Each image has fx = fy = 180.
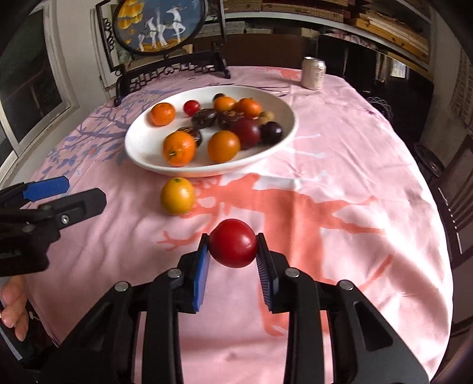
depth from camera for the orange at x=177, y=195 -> 6.3 inches
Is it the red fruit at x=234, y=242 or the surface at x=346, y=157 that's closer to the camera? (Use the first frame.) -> the red fruit at x=234, y=242
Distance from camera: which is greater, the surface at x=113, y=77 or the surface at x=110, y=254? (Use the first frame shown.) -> the surface at x=113, y=77
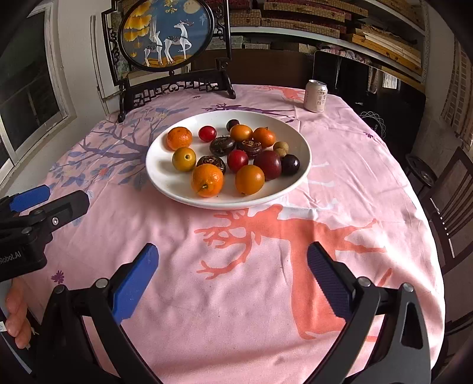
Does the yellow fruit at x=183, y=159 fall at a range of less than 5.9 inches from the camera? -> nope
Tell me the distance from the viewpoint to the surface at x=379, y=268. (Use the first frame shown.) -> 4.6 inches
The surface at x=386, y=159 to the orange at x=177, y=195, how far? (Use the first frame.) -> 11.8 inches
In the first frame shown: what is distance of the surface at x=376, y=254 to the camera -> 4.9 inches
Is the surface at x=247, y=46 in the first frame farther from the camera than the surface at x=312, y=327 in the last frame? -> yep
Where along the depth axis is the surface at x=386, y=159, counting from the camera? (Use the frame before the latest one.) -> 8.1 inches
